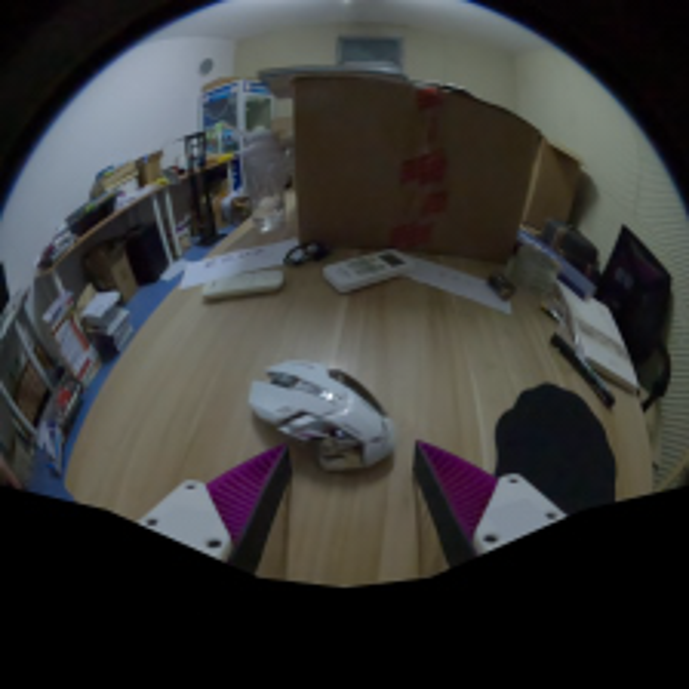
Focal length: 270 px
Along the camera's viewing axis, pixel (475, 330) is 0.31 m out.
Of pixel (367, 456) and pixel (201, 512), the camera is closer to pixel (201, 512).
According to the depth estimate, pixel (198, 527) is 0.06 m from the camera.
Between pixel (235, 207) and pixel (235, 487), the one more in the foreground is pixel (235, 487).
